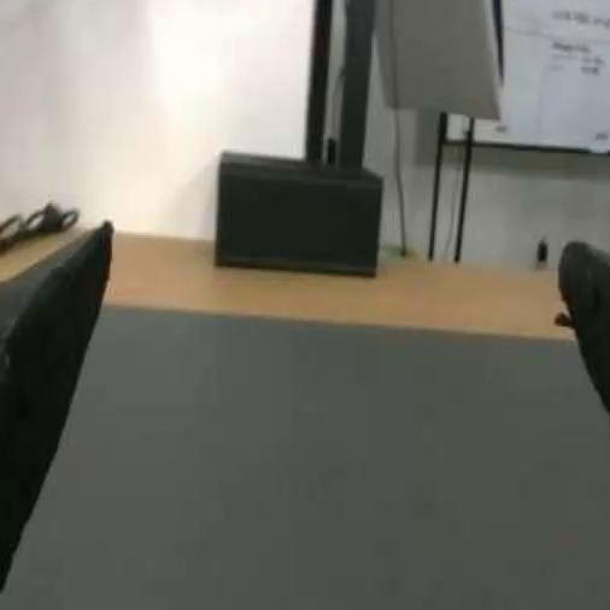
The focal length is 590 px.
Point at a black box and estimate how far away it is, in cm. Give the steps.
Position in the image: (291, 215)
Edge pixels: (217, 208), (380, 221)
Apparent size = √((380 - 217)² + (221 - 208)²) = 164 px
Real size ≈ 20.0 cm
Depth = focal length · real size / apparent size = 590 · 20.0 / 164 = 72.0 cm
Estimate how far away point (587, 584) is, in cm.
28.7
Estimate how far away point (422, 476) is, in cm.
35.7
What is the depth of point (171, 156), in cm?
82.3
